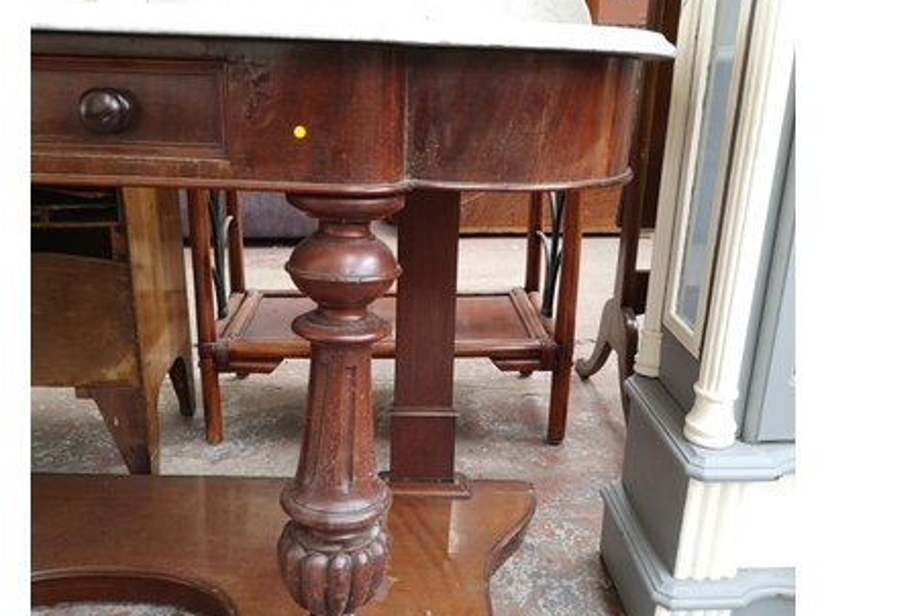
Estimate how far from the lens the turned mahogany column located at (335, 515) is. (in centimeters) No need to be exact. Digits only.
95

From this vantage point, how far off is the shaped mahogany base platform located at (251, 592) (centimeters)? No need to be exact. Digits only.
122

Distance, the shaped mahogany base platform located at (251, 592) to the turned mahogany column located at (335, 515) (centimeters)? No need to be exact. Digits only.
33

